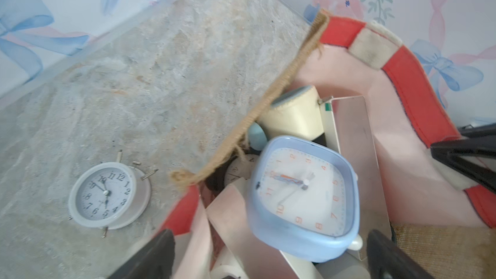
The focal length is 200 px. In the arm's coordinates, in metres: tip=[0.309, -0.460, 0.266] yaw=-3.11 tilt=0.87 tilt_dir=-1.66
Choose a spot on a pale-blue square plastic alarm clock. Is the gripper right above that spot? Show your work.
Pale-blue square plastic alarm clock: at (305, 199)
Where the gripper would land: (264, 228)
Gap right in the image ≈ 0.036 m
Gap up in the image ≈ 0.019 m
Image right, in the arm's axes = (cos(yaw), sin(yaw)) = (cos(-3.11), sin(-3.11)) = (-1.000, -0.032)
Image up, in the arm's axes = (-sin(yaw), cos(yaw)) = (0.032, -1.000)
Move = gap right × image right + gap up × image up = 0.036 × (-1.000, -0.032) + 0.019 × (0.032, -1.000) = (-0.035, -0.020) m
Goal = tip + move = (0.309, -0.460) + (-0.035, -0.020) = (0.274, -0.480) m
Length of the move = √((-0.035)² + (-0.020)²) = 0.040 m
Lined up (within 0.02 m)? 0.040 ≥ 0.02, so no
